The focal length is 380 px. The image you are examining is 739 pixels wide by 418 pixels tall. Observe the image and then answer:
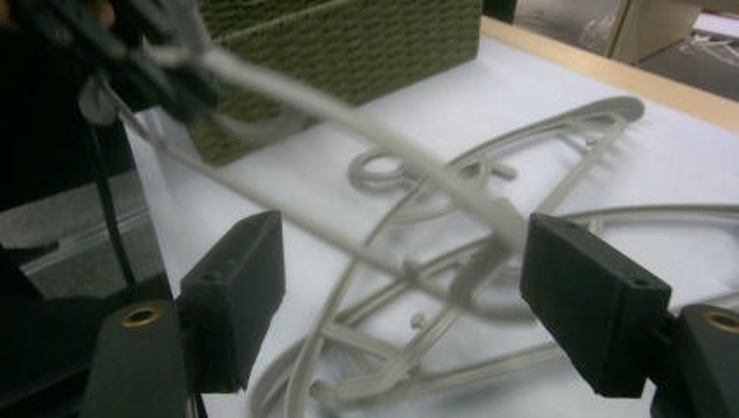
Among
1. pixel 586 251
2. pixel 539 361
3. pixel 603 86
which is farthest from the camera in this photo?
pixel 603 86

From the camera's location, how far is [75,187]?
127.3cm

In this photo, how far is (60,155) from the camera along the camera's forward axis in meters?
1.186

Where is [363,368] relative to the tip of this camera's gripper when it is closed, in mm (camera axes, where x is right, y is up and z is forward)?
(-12, -90, 117)

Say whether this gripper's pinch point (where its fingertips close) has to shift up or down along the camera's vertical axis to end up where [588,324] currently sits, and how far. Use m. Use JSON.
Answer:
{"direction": "down", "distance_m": 0.017}

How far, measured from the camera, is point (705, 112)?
1.320 feet

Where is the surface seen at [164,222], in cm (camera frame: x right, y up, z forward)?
(-19.0, -1.2, 35.1)

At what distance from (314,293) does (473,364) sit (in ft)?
0.404

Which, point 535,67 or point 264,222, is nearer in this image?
point 264,222

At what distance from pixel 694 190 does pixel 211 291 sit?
1.264 ft

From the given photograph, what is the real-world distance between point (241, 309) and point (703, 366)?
7.6 cm

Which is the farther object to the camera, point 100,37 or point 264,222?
point 100,37

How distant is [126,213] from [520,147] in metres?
1.312

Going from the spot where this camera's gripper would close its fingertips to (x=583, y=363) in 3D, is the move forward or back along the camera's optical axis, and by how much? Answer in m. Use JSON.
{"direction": "back", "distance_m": 0.034}

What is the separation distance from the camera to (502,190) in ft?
1.107

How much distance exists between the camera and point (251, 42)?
1.146 feet

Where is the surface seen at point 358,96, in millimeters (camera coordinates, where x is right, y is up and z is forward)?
(-13, 132, 447)

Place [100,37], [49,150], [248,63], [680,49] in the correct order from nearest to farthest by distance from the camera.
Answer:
[100,37], [248,63], [49,150], [680,49]

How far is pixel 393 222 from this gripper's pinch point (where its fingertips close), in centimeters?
19.6

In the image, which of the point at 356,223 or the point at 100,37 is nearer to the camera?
the point at 100,37

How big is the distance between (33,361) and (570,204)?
1.474 ft

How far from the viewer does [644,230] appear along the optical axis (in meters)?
0.290

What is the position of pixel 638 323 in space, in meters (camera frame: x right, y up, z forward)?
(0.049, -0.021, 0.069)

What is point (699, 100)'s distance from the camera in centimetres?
41.9

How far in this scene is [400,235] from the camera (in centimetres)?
31.3

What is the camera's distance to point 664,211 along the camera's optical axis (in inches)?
11.49

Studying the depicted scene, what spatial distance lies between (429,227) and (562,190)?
0.366 feet
